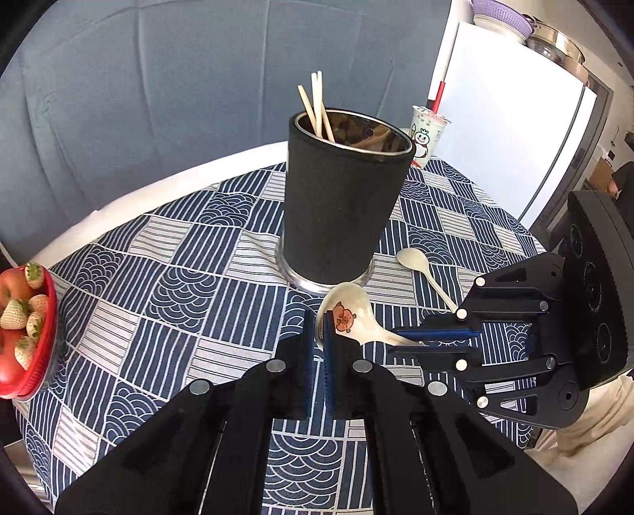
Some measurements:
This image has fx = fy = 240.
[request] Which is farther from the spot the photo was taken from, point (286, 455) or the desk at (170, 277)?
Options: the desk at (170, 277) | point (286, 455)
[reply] the desk at (170, 277)
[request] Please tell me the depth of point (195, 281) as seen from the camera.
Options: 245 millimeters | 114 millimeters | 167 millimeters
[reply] 245 millimeters
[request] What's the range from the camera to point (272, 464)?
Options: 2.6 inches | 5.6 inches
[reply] 5.6 inches
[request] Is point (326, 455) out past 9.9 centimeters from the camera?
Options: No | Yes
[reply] Yes
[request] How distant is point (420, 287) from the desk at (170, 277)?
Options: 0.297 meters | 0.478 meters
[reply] 0.297 meters
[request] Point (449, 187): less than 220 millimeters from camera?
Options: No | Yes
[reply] No
